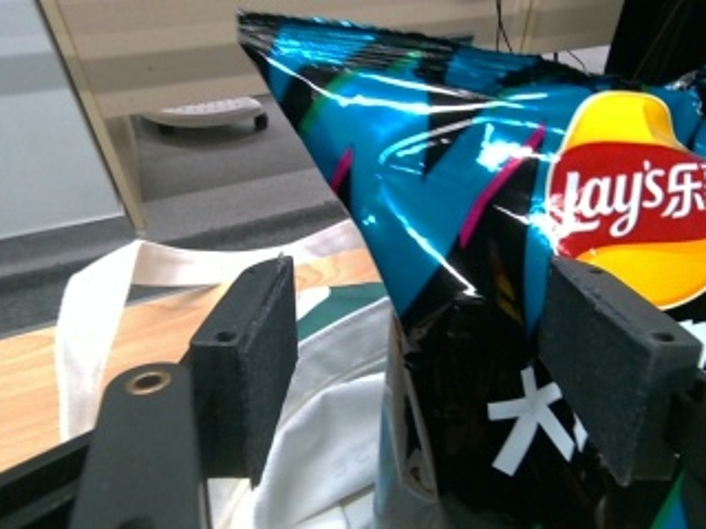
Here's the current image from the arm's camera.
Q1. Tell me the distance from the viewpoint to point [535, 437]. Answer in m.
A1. 0.098

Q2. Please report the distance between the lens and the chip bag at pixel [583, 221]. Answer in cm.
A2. 10.9

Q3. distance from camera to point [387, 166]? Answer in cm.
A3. 9.9

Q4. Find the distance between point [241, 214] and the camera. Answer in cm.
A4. 137.3

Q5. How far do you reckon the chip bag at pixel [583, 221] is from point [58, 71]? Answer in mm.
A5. 1164

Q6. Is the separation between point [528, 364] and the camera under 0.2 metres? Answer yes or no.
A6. Yes.

